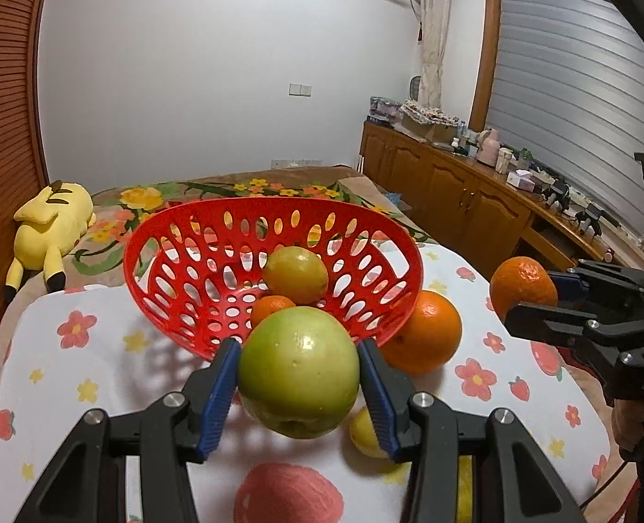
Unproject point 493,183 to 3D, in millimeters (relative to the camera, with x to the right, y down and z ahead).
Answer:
(899, -409, 1256)

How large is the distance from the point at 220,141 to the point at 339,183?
40.01 inches

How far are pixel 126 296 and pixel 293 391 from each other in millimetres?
283

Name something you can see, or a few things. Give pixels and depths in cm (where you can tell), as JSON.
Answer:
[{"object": "yellow fruit", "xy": [366, 434], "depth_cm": 17.0}, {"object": "green apple", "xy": [298, 373], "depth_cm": 9.4}, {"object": "red perforated basket", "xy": [191, 296], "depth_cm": 26.4}, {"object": "big orange", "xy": [424, 338], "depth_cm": 21.7}, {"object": "small tangerine", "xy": [270, 307]}, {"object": "yellow-green fruit", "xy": [296, 275], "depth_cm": 27.9}]

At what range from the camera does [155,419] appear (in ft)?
0.200

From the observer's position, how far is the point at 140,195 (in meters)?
1.037

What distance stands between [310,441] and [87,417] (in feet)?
0.586

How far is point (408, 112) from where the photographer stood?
1649 mm

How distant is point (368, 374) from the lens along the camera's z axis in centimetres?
10.0

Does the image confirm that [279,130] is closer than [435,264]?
No

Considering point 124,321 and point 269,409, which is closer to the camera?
point 269,409

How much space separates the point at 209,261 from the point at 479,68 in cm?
216.3

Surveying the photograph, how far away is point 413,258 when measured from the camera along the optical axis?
0.791 feet

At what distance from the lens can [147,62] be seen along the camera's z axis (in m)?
1.239

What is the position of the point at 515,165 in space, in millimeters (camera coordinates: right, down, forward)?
(1192, -588, 1381)

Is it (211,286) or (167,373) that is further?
(211,286)

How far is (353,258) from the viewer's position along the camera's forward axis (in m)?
0.308

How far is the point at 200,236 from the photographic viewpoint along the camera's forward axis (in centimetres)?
28.5
